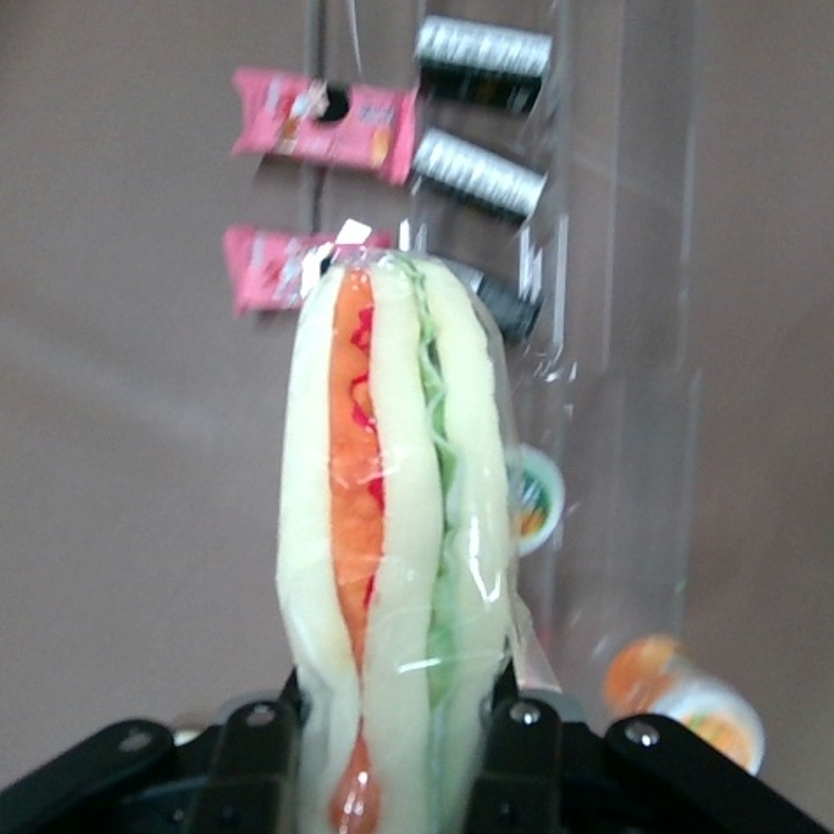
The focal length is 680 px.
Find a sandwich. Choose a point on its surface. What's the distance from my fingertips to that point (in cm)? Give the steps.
Where the fingertips would meet: pixel (414, 654), depth ≈ 15.5 cm
Sandwich: pixel (397, 589), depth ≈ 12.7 cm
Ahead = object depth − fingertip depth = 12.7 − 15.5 = -2.8 cm
Right of the fingertips ≈ -0.1 cm
Down from the fingertips ≈ -2.2 cm
Straight-line distance = √(ahead² + right² + down²) = √((-2.8)² + (-0.1)² + (-2.2)²) = 3.6 cm
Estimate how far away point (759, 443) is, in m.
0.54
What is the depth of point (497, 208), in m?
0.39
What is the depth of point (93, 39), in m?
0.50
